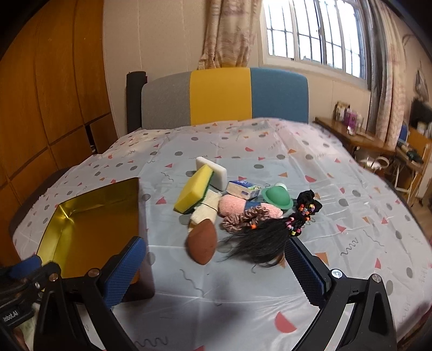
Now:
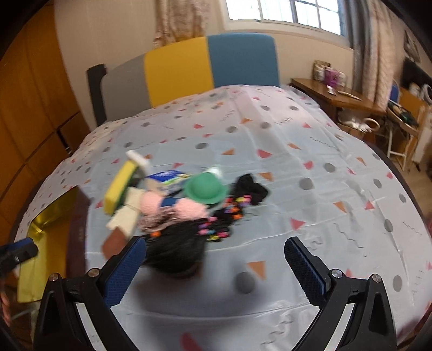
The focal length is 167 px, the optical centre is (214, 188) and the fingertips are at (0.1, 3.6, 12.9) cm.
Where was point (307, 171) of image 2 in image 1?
[342, 194]
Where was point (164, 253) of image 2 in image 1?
[259, 243]
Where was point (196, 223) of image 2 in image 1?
[281, 221]
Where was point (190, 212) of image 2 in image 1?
[275, 213]
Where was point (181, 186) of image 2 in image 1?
[256, 194]
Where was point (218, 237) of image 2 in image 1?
[296, 233]
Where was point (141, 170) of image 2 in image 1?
[217, 175]
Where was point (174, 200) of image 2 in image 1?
[257, 203]
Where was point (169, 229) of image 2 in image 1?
[261, 224]
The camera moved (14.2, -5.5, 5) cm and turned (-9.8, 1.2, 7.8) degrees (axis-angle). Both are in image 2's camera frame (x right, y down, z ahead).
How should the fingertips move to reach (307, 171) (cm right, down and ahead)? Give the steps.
Match in image 1: (342, 194)
Lens distortion: too large to triangulate
Depth by eye ~ 29.8 cm
Right of the camera ~ 18.7 cm
Down from the camera ~ -3.5 cm
Offset = (right, down, depth) - fingertips = (18.7, -3.5, 29.8) - (0.1, 3.6, 12.9) = (18.6, -7.1, 16.9) cm
Is that point where the fingertips would close? no
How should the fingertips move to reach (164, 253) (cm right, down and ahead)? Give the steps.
Match in image 1: (259, 243)
Lens distortion: too large to triangulate
Depth by eye ~ 20.2 cm
Right of the camera ~ -6.7 cm
Down from the camera ~ 8.7 cm
Offset = (right, down, depth) - fingertips = (-6.7, 8.7, 20.2) - (0.1, 3.6, 12.9) = (-6.8, 5.1, 7.3) cm
Is that point where the fingertips would close? no
